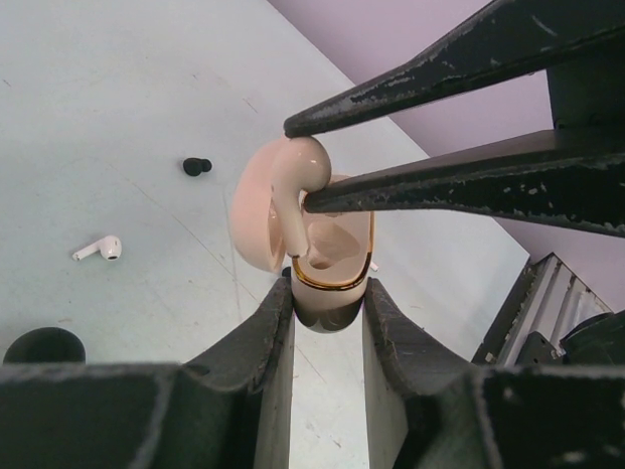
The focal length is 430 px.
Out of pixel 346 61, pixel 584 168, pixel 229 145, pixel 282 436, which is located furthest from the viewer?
pixel 346 61

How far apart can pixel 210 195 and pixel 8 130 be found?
164 millimetres

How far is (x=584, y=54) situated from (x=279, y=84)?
0.565 meters

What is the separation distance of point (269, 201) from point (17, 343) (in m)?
0.220

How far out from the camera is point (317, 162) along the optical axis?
0.107 m

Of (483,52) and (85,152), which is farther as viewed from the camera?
(85,152)

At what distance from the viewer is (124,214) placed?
1.179 feet

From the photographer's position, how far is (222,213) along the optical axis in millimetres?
408

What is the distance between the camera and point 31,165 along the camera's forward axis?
0.349 metres

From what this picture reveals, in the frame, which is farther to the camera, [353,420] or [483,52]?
[353,420]

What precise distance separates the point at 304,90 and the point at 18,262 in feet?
1.420

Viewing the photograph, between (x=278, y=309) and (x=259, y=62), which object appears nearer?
(x=278, y=309)

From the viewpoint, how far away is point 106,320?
30.1cm

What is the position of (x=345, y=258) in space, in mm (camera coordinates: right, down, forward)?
(9, 7, 122)

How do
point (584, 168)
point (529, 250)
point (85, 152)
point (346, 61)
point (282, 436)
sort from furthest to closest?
1. point (346, 61)
2. point (529, 250)
3. point (85, 152)
4. point (282, 436)
5. point (584, 168)

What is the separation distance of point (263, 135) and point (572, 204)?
461mm

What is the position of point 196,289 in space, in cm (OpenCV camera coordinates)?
(-9.1, 4.3, 34.7)

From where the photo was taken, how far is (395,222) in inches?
20.59

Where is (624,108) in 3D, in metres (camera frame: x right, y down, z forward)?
(0.070, -0.028, 0.092)

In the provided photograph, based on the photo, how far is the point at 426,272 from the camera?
0.493 meters

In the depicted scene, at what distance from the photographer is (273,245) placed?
11.4 cm

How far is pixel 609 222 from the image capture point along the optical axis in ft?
0.238
